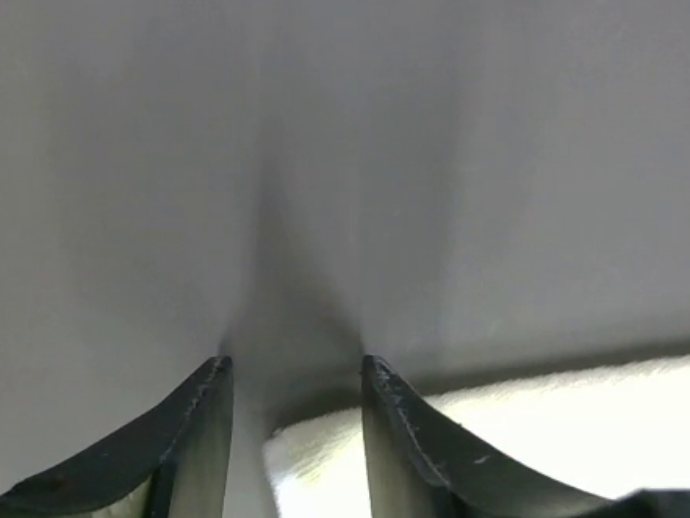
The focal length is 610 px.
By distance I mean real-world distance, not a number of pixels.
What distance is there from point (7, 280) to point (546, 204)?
12.8 cm

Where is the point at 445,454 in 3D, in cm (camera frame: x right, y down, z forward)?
(1.4, 2.9, 8.9)

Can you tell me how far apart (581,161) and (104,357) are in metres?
0.123

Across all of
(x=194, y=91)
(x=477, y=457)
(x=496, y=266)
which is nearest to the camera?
(x=477, y=457)

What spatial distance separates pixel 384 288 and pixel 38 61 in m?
0.091

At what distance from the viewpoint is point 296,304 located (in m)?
0.147

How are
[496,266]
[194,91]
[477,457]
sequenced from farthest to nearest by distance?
1. [496,266]
2. [194,91]
3. [477,457]

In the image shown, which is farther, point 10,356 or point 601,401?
point 601,401

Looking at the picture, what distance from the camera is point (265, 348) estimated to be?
0.149m

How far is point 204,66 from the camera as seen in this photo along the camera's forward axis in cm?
12.9

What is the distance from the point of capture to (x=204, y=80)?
5.10 inches

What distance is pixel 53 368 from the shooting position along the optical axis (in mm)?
142

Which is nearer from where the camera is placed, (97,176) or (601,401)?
(97,176)

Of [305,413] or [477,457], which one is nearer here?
[477,457]

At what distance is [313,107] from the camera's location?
0.443 ft

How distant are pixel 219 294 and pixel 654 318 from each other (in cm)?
11.2

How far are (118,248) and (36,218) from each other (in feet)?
0.062

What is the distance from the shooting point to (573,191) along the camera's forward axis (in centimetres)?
15.0

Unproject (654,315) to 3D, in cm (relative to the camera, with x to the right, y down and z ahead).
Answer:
(8.0, 1.5, 16.4)

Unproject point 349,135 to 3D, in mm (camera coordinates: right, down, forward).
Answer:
(1, -27, 138)

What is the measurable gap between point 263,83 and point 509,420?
10.5cm

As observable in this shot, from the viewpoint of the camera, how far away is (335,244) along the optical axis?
0.475 ft

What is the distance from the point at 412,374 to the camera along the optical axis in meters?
0.158
